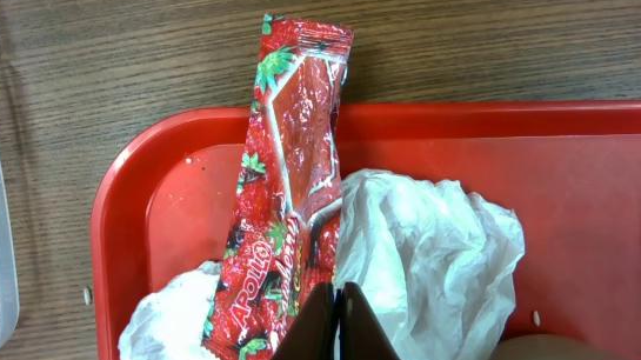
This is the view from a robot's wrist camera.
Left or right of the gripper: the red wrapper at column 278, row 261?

Hmm, left.

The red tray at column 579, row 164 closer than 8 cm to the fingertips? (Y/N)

N

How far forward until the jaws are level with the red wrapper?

3.2 cm from the fingertips.

